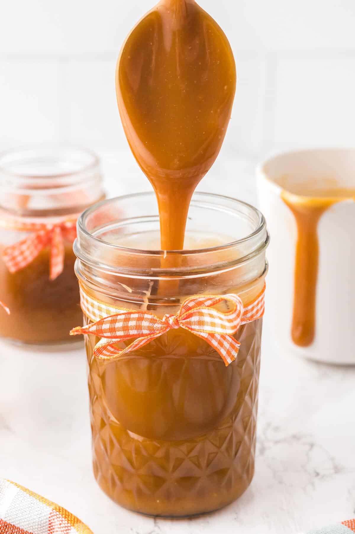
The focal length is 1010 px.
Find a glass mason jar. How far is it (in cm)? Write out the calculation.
Position in the image: (178, 371)
Opposite edges: (151, 195), (175, 516)
Apparent span = √((175 - 151)² + (516 - 195)²) = 322 px
Physical span ≈ 13.2 cm
Distance = focal length × physical span / apparent span = 1010 × 13.2 / 322 = 41.4 cm
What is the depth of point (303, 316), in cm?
52.3
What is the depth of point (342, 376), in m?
0.529
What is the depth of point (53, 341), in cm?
55.1
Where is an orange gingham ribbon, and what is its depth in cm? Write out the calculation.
Position in the image: (155, 326)
Opposite edges: (70, 332), (261, 316)
Apparent span = √((261 - 70)² + (332 - 316)²) = 192 px
Physical span ≈ 7.4 cm
Distance = focal length × physical span / apparent span = 1010 × 7.4 / 192 = 38.9 cm
